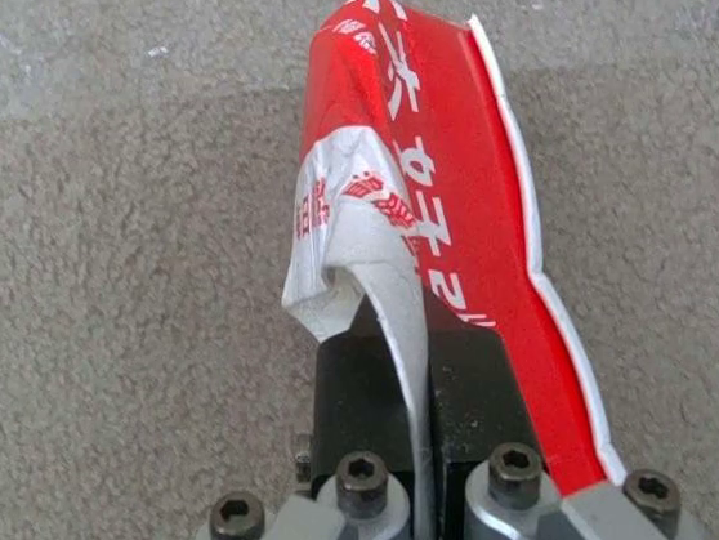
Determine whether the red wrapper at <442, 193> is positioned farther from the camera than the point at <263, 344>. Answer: no
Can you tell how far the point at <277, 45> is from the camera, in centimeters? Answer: 20.5 centimeters
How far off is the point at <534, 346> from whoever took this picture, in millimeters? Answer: 152 millimeters
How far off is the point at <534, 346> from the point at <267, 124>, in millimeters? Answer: 97 millimeters
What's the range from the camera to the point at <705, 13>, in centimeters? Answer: 19.5 centimeters
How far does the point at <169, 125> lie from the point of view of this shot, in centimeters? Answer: 20.0 centimeters
